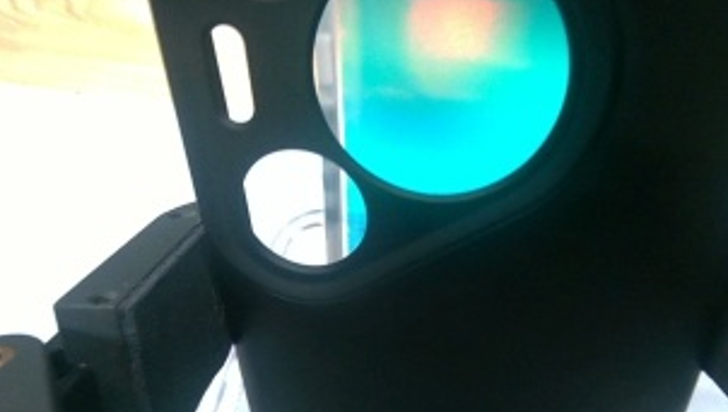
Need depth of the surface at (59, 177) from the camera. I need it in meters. 0.239 m
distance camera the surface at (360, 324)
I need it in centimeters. 8.3 cm
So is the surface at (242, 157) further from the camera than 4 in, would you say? no
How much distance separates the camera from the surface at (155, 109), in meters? 0.252 m
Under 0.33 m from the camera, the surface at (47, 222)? yes
